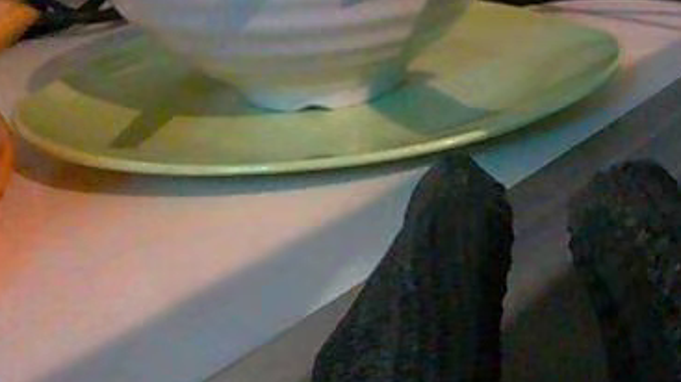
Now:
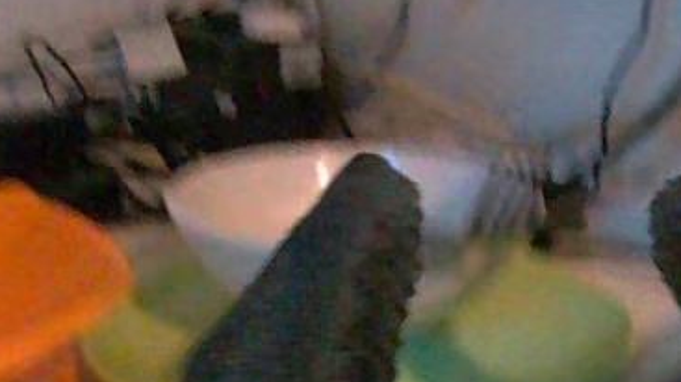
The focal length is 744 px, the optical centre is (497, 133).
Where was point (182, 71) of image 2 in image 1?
out of view
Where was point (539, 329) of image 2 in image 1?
[516, 63]
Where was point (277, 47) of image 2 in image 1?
out of view
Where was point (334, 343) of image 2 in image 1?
on the gripper
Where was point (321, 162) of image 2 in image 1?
out of view
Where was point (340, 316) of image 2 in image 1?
on the gripper
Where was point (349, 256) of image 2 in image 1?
on the gripper
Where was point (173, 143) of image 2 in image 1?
out of view
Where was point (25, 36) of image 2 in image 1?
out of view
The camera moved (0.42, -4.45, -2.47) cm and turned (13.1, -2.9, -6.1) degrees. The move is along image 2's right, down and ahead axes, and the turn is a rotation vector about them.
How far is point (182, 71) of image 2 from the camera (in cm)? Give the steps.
Same point in image 1: out of view, so can't triangulate
Estimated depth ≈ 61.2 cm
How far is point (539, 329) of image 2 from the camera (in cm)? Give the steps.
Same point in image 1: (516, 63)
Lens distortion: small
Without the rotation = (516, 63) rotated by (-13.1, 2.9, 6.1) degrees = (552, 238)
Parallax in y = 238 - 329 = -91 px
Pixels from centre = 238 - 133 = 105 px
Depth = (focal length × move down - pixels from centre × move ahead) / parallax = (744 × (-4.45) - 105 × (-2.47)) / (-91) = (-3310.8 - (-259.35)) / (-91) = -3051.45 / (-91) = 33.5 cm
